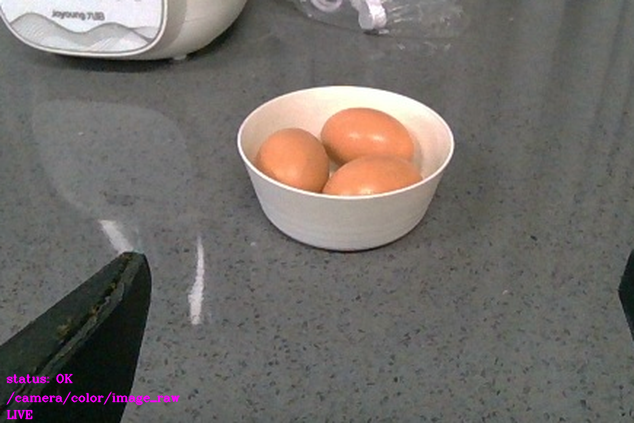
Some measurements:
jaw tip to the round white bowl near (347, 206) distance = 17.7 centimeters
